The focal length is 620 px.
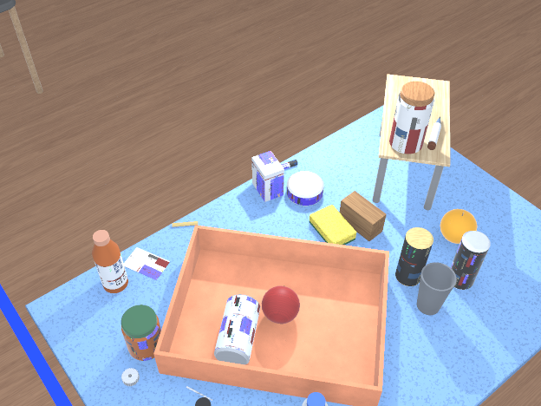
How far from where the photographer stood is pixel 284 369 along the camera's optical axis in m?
1.148

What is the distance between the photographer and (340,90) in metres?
2.822

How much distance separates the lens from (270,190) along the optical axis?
140.7 centimetres

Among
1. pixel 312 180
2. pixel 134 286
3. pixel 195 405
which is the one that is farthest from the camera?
pixel 312 180

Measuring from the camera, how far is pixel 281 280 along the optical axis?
4.201ft

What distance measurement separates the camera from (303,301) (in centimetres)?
124.7

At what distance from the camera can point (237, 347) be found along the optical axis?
1.106 m

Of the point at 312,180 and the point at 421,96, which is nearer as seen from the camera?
the point at 421,96

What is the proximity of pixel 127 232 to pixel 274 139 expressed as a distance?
74.2 centimetres

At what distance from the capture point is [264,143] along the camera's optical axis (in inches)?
101.80

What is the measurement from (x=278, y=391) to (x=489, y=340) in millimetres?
420

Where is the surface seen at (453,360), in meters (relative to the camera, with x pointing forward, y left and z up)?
(1.167, -0.344, -0.295)

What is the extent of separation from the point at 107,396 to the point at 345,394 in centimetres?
42.7

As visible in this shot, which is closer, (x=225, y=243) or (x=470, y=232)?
(x=470, y=232)

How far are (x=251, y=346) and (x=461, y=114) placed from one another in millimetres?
1910

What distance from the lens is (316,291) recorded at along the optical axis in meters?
1.263

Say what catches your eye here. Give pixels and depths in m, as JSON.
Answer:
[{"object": "jar", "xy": [412, 117], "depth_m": 1.215}, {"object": "card", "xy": [146, 264], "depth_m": 1.308}, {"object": "marker", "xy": [434, 134], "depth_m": 1.310}]

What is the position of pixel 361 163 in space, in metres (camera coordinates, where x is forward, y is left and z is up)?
(1.515, -0.221, 0.096)
